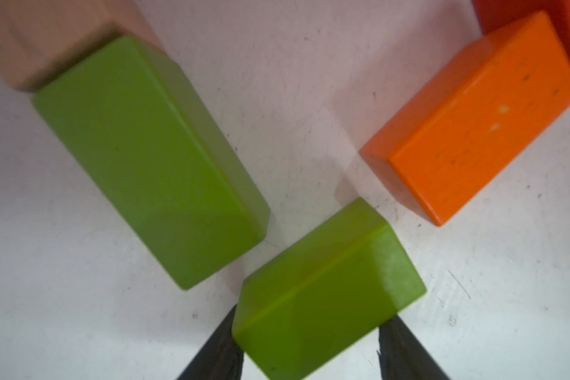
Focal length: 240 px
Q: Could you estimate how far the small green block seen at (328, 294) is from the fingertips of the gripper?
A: About 0.024 m.
